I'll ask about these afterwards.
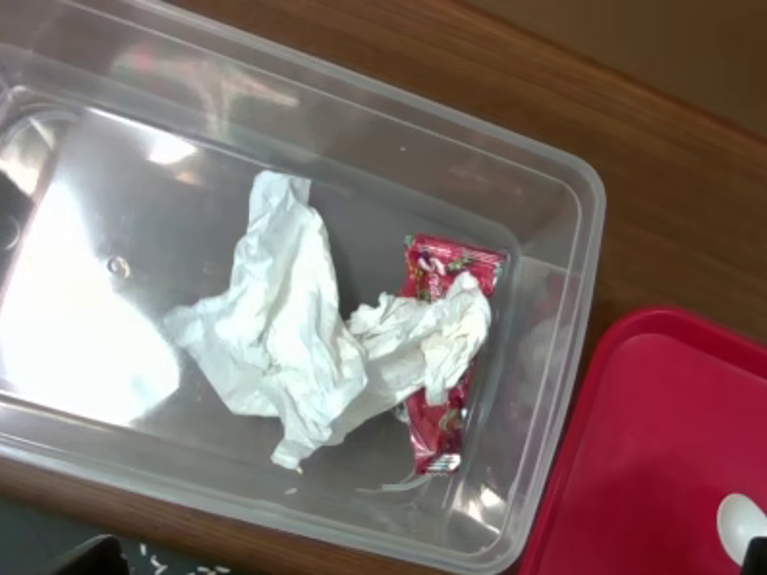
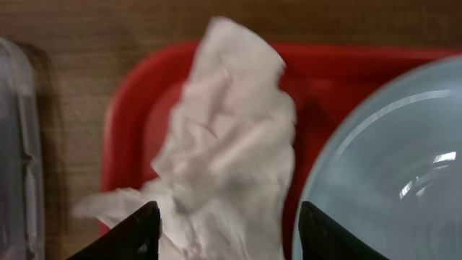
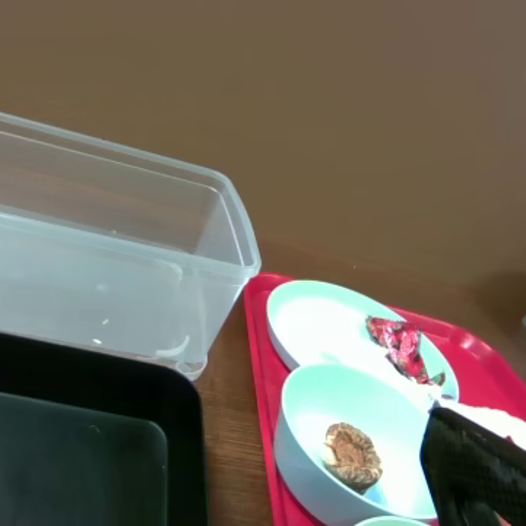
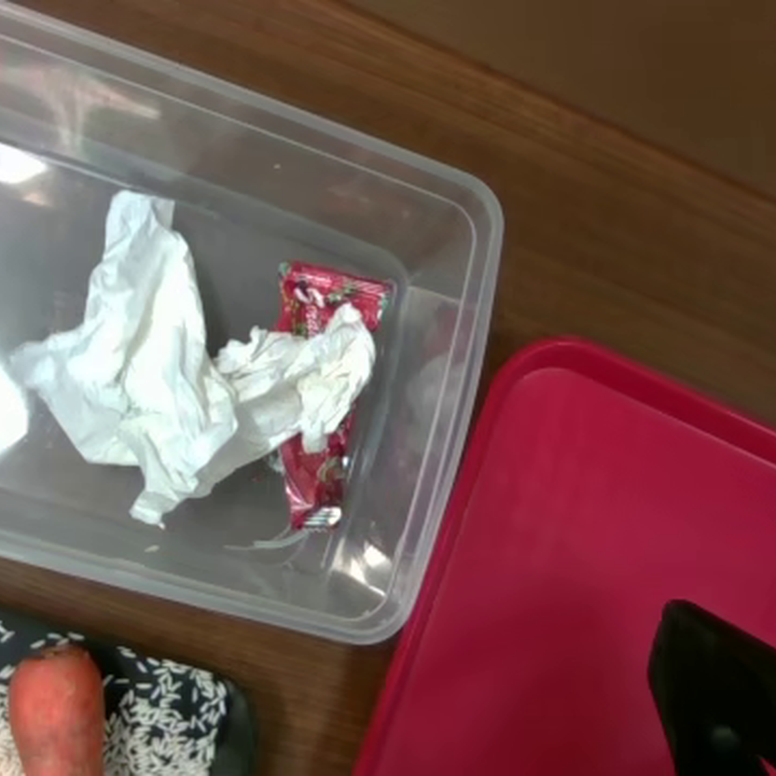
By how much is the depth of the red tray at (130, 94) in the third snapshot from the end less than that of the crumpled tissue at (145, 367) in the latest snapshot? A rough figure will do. 195 millimeters
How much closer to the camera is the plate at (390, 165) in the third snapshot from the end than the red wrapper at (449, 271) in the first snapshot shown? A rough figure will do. 218 millimeters
